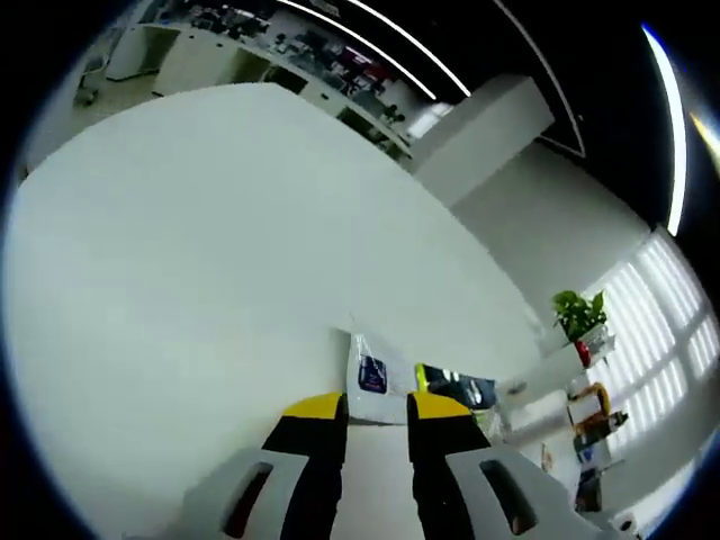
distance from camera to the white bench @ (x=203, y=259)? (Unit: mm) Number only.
107
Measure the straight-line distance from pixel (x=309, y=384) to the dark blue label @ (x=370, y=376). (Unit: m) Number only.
0.04
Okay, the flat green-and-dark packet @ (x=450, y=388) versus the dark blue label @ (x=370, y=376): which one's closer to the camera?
dark blue label
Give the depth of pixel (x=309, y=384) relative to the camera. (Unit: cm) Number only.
11
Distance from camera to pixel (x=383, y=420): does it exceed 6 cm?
Yes
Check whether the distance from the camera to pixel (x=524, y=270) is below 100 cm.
No
